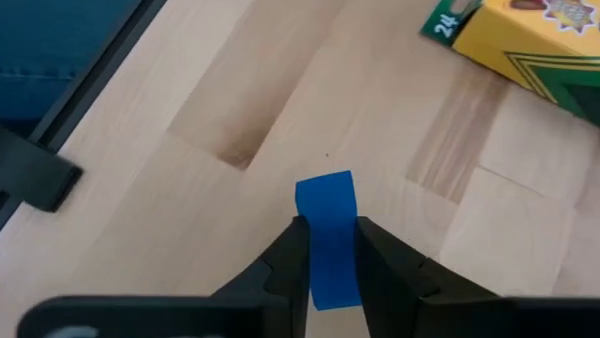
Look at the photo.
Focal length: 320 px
[INFO] Distance (the tiny blue eraser at pixel (325, 237), pixel (70, 289)) (cm): 12
[INFO] pixel (559, 222) distance to camera (cm): 14
[INFO] pixel (411, 35) to the tiny blue eraser at pixel (325, 237) depth separation (cm): 6
[INFO] pixel (118, 45) distance from viewpoint (cm): 17
[INFO] pixel (339, 148) range from camera (cm): 15
